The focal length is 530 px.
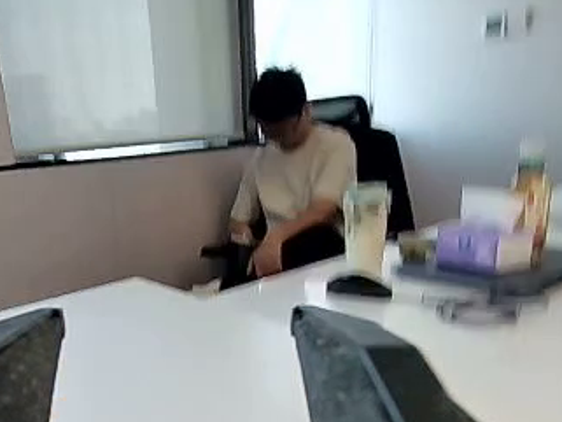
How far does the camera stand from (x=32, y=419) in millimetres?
75

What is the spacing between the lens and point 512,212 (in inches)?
37.19

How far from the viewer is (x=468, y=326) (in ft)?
2.41

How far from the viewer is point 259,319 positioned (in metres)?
0.77

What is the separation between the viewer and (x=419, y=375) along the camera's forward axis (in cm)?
7.0

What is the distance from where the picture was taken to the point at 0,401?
65 millimetres

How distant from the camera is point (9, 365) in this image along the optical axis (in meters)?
0.07

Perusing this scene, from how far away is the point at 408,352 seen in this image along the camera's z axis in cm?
7.5

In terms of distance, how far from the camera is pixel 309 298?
0.86 m
